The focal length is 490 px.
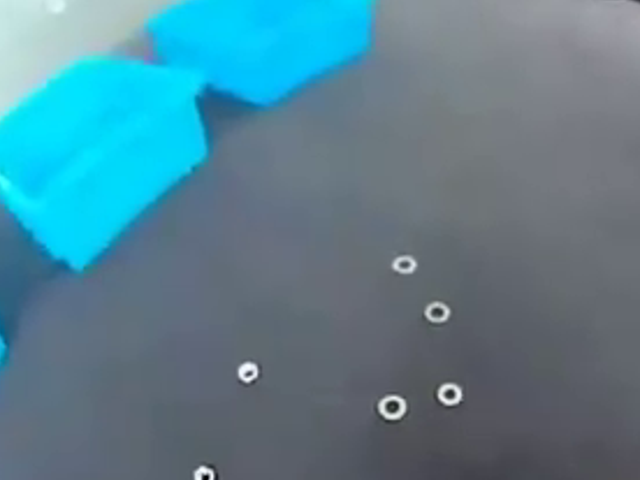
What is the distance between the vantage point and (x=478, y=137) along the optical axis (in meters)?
0.274

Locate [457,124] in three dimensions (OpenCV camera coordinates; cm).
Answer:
(8.0, -7.2, 28.7)

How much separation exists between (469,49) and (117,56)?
36.4cm

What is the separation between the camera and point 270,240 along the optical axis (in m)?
0.240

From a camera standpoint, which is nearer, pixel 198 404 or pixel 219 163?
pixel 198 404

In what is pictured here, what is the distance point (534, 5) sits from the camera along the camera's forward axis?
432 millimetres

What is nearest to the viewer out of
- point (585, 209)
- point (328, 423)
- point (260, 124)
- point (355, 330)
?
point (328, 423)

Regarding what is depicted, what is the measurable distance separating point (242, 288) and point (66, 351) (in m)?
0.097

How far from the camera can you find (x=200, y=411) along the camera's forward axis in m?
0.183

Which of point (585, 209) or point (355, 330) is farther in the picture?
point (585, 209)

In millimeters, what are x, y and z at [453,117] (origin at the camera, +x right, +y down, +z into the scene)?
(79, -77, 292)

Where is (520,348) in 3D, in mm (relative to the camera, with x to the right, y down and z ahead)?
(76, 42, 175)

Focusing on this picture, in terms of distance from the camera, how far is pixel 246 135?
310mm

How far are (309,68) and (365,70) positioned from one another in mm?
41

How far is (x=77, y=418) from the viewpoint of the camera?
7.50 inches

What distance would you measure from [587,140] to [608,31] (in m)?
0.215

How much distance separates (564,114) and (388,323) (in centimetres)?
19.3

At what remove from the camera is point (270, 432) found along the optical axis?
17.1 centimetres

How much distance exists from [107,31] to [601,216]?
0.551 meters

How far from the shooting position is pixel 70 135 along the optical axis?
1.128ft

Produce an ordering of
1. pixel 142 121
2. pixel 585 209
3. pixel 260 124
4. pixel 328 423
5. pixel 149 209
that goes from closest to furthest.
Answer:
1. pixel 328 423
2. pixel 585 209
3. pixel 142 121
4. pixel 149 209
5. pixel 260 124

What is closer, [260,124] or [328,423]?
[328,423]

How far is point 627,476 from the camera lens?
13.1 centimetres
